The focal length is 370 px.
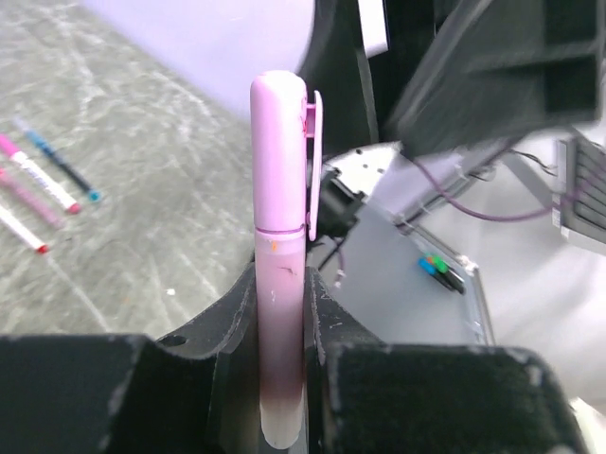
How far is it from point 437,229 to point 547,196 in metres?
0.290

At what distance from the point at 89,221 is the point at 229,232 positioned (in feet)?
0.606

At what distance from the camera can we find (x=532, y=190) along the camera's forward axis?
2.441 ft

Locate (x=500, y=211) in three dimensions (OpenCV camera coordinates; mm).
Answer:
(502, -46, 930)

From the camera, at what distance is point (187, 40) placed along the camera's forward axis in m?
0.718

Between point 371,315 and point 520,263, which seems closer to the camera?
point 371,315

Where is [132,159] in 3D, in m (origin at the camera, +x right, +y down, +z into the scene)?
(-0.239, -0.099, 0.520)

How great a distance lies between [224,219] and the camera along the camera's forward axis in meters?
0.556

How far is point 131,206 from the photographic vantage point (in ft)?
1.551

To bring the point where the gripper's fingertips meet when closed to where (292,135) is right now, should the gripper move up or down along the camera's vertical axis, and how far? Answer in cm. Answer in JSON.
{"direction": "up", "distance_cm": 4.0}

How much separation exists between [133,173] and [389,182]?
1.782 ft

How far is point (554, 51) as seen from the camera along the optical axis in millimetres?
116

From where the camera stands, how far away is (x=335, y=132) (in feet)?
0.593

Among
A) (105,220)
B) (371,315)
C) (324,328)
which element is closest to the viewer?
(324,328)

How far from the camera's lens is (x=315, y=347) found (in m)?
0.072

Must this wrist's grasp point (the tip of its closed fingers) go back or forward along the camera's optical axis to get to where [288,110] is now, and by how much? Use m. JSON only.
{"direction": "back", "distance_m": 0.062}

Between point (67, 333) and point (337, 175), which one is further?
point (337, 175)

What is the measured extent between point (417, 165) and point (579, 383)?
1.084 meters

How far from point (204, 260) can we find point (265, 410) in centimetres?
39.2

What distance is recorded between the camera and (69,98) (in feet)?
1.705

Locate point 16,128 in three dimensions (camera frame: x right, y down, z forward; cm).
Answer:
(-34.5, -12.3, 44.3)

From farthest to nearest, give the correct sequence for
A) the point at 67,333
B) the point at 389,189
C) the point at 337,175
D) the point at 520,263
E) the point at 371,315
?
the point at 520,263, the point at 389,189, the point at 371,315, the point at 337,175, the point at 67,333

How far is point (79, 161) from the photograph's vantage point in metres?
0.467

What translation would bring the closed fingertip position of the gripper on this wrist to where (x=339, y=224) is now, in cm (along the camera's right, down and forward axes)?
(5.7, -2.4, 35.5)

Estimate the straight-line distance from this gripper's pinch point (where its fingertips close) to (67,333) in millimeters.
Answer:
304

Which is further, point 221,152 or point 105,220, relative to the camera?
point 221,152

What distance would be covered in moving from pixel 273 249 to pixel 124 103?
23.11 inches
